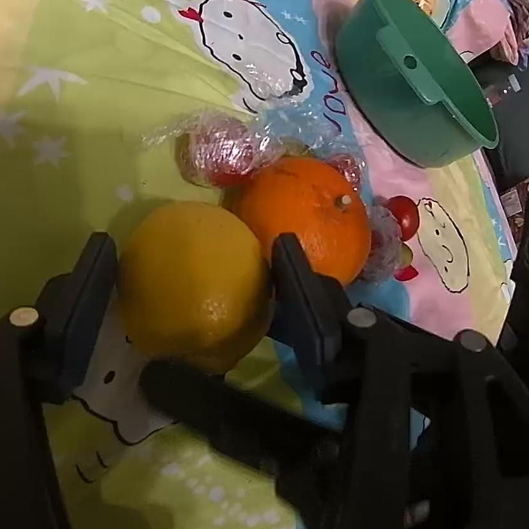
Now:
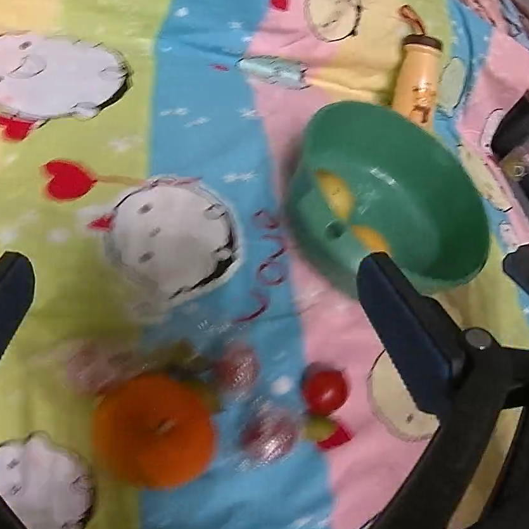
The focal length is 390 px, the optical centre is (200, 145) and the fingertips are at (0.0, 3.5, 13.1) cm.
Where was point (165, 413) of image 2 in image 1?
[336, 189]
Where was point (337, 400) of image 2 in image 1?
[412, 229]
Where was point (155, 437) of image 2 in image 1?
[334, 210]
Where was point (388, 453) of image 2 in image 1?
[438, 298]
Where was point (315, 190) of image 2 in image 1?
[390, 26]
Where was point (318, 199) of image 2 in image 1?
[394, 34]
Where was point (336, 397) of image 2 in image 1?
[411, 226]
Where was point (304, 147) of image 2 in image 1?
[350, 8]
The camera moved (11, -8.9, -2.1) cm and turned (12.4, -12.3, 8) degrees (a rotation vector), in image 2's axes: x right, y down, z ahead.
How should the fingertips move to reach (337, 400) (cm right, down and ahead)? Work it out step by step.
Same point in image 1: (412, 229)
Lens distortion: significant, but it mostly cancels in the depth
Corrected for the turn = (412, 229) rotated by (-12.4, 12.3, -8) degrees = (579, 301)
Parallax in x = 579 - 337 = 242 px
Pixels from centre = 579 - 200 = 379 px
Depth = (focal length * move right - pixels from centre * move ahead) / parallax = (390 * 11 - 379 * (-2.1)) / 242 = (4290 - (-795.9)) / 242 = 5085.9 / 242 = 21.0 cm
Right of the camera ~ 9.3 cm
Down from the camera ~ 17.2 cm
Offset = (right, down, depth) - fingertips = (9.3, 17.2, 21.0) - (0.0, 3.5, 13.1) = (9.3, 13.7, 7.9) cm
If I closed now, would that point be between the fingertips? no
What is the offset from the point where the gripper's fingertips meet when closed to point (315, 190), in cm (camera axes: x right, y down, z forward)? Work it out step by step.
Same point in image 1: (390, 26)
Lens distortion: too large to triangulate
Depth by eye ~ 26.5 cm
Right of the camera ~ 8.1 cm
Down from the camera ~ 3.2 cm
Offset = (right, down, depth) - fingertips = (8.1, 3.2, 26.5) - (0.0, 3.5, 13.1) = (8.1, -0.3, 13.4) cm
If I closed now, would that point be between the fingertips? no
